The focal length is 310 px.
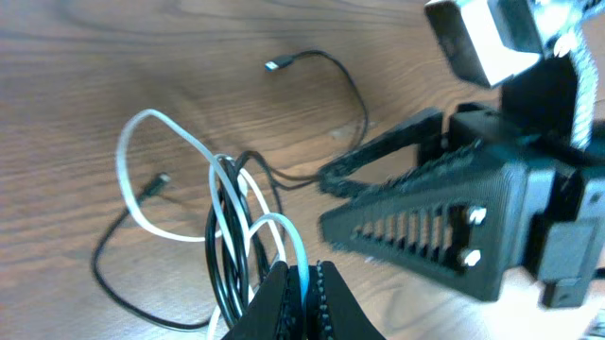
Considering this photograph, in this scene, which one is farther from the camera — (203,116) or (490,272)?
(203,116)

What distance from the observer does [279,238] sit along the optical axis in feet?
1.082

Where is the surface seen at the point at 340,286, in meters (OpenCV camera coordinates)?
(0.009, 0.029, 0.075)

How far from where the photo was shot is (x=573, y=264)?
0.110 m

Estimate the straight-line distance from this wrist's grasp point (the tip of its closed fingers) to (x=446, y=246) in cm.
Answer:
7.0

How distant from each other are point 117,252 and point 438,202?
28.2cm

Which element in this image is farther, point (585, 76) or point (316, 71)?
point (316, 71)

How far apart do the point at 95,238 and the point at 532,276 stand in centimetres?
31.7

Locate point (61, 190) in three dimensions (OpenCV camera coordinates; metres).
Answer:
(-0.216, 0.018, 0.271)

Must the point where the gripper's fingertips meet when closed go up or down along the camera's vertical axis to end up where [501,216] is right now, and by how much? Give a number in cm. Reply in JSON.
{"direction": "up", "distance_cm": 1.7}

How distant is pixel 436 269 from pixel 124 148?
0.297 meters

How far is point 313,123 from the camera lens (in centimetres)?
40.5

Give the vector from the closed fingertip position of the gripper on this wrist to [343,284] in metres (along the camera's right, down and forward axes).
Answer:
(0.011, -0.005, -0.019)

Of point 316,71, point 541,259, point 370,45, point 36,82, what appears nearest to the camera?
point 541,259

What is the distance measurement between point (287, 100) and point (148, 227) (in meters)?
0.219

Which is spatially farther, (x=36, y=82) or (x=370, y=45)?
(x=370, y=45)

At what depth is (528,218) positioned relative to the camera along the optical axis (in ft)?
0.356

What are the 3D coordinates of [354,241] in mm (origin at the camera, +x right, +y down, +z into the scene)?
(21, 30, 132)

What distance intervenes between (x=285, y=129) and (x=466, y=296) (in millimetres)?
293

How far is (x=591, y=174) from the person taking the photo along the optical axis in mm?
98

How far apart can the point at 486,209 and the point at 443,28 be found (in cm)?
7.8

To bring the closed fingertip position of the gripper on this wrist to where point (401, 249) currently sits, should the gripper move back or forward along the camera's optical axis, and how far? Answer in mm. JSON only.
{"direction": "forward", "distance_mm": 36}

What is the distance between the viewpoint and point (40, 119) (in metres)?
0.276

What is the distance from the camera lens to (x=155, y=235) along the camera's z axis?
29.5 cm

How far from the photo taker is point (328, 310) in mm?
65

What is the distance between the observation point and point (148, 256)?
0.945 ft

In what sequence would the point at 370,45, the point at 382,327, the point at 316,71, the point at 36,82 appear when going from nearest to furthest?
the point at 36,82
the point at 382,327
the point at 316,71
the point at 370,45
